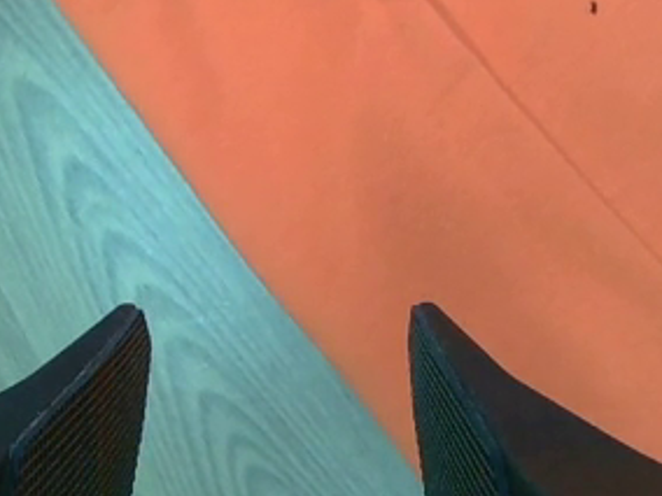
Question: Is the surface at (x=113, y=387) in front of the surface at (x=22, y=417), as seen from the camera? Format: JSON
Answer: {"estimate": false}

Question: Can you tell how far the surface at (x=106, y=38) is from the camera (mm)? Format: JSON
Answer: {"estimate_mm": 303}

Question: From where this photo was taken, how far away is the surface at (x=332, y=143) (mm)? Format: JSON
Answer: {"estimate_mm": 280}

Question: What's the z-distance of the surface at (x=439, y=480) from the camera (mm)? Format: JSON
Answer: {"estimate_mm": 117}

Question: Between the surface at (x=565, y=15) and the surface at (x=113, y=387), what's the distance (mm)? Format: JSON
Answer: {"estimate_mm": 193}

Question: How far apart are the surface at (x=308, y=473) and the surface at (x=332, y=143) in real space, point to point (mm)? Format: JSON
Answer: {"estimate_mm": 99}

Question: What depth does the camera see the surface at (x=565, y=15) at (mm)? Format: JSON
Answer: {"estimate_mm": 266}

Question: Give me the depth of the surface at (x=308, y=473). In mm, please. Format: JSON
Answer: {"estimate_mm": 274}

